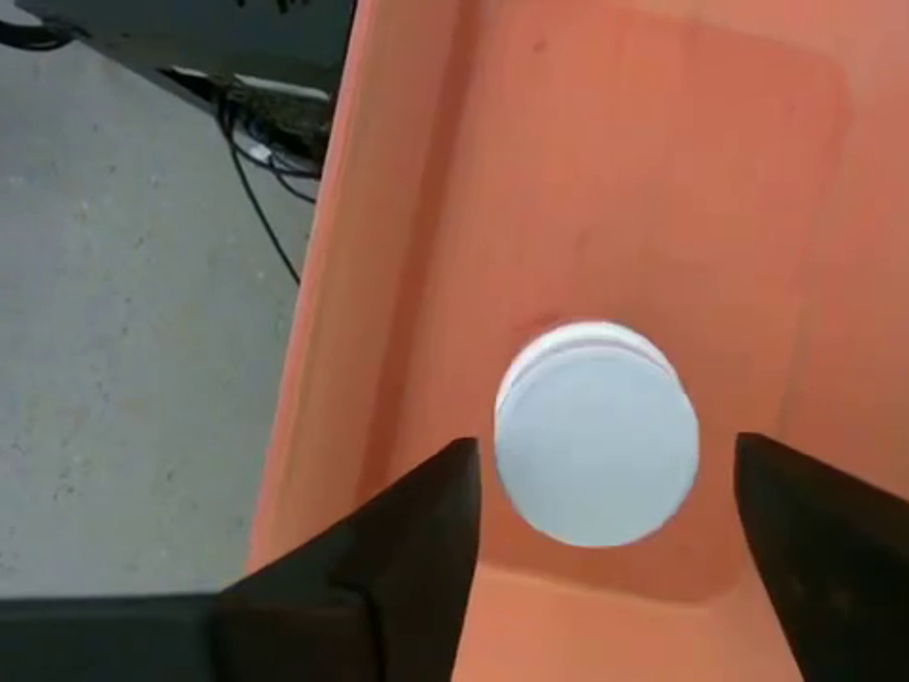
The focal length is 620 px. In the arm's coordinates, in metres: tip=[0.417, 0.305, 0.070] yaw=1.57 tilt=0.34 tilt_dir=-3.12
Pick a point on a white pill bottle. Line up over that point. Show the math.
White pill bottle: at (597, 434)
Where the gripper would land: (603, 455)
Gap right in the image ≈ -0.001 m
Gap up in the image ≈ 0.005 m
Image right, in the arm's axes = (cos(yaw), sin(yaw)) = (cos(1.57), sin(1.57)) = (0.001, 1.000)
Image up, in the arm's axes = (-sin(yaw), cos(yaw)) = (-1.000, 0.001)
Move = gap right · image right + gap up · image up = -0.001 · (0.001, 1.000) + 0.005 · (-1.000, 0.001) = (-0.005, -0.001) m
Target = tip + move = (0.417, 0.305) + (-0.005, -0.001) = (0.412, 0.304) m
Length of the move = √((-0.005)² + (-0.001)²) = 0.005 m
Lined up already (within 0.02 m)? 0.005 < 0.02, so yes
